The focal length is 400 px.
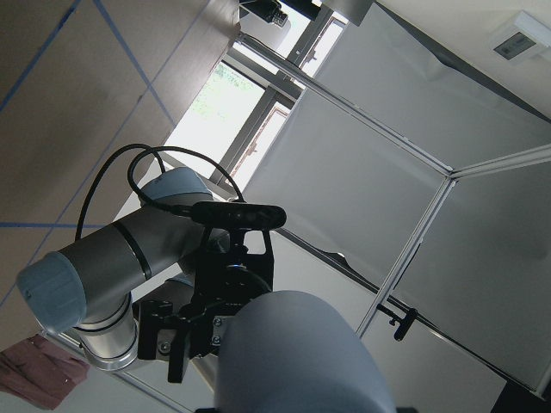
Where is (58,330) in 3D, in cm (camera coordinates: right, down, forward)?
(-21.6, 12.2, 39.7)

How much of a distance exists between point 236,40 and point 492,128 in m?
2.153

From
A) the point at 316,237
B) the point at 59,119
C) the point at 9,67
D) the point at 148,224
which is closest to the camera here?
the point at 148,224

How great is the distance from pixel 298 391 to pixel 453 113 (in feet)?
9.723

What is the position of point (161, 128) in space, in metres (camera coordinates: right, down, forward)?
(-0.341, -0.238, 1.194)

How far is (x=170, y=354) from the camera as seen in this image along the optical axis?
0.293 m

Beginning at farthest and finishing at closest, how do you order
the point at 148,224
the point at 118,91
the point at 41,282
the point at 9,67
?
1. the point at 118,91
2. the point at 9,67
3. the point at 148,224
4. the point at 41,282

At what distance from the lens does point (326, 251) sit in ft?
8.516

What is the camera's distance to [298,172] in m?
2.584

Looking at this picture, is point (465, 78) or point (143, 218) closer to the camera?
point (143, 218)

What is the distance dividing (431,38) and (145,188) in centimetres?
279.1

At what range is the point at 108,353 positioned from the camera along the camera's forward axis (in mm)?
529

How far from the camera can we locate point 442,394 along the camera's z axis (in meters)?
2.616

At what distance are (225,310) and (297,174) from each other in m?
2.294

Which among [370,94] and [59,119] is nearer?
[59,119]

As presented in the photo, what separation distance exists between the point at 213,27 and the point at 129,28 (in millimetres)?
433

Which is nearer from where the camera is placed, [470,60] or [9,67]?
[9,67]

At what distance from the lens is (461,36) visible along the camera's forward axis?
253.4cm

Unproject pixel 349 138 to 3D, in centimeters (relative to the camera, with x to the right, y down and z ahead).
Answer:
(48.4, -45.6, 259.9)

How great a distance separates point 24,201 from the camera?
2.401 feet

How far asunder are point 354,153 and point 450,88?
0.849 metres

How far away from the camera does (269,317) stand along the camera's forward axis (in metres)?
0.198

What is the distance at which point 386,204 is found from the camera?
103.00 inches
